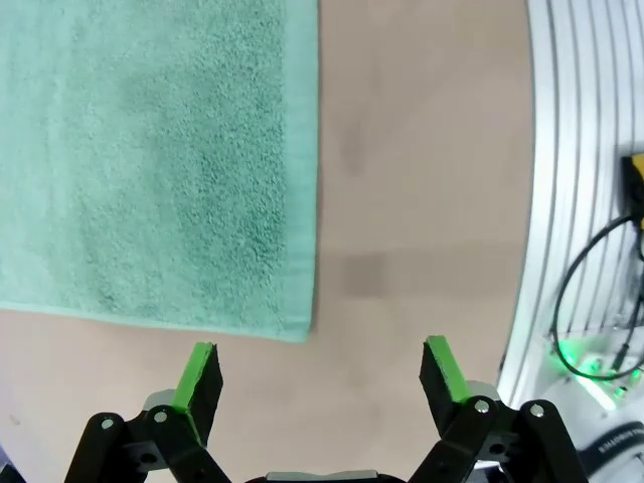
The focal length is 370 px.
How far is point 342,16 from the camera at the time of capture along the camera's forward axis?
16.2 centimetres

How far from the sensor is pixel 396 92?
0.571ft

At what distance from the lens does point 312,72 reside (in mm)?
173

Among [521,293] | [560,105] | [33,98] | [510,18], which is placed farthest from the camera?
[521,293]

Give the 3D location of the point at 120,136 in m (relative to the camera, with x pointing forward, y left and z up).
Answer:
(0.186, 0.117, 0.066)

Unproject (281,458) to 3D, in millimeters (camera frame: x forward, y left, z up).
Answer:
(260, 31, -169)

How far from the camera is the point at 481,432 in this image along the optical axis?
3.28 inches

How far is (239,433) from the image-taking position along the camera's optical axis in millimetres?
252

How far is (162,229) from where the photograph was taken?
203 mm

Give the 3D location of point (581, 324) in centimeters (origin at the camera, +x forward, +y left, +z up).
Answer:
(36.1, -32.0, -9.3)

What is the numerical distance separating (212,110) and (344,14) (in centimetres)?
8.6

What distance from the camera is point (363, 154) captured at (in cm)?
18.5

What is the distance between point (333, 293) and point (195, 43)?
16.2 cm

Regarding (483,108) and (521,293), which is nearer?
(483,108)

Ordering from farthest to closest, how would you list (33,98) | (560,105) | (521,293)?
(521,293), (560,105), (33,98)

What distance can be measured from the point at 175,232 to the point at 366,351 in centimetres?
13.7

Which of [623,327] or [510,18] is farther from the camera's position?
[623,327]

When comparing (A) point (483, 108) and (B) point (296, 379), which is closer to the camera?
(A) point (483, 108)

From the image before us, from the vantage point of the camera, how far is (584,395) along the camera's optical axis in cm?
33.1

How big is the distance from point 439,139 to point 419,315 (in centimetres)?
10.3

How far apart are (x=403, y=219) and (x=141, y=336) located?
18.9 centimetres

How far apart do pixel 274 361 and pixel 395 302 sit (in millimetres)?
87

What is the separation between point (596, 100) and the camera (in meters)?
0.285
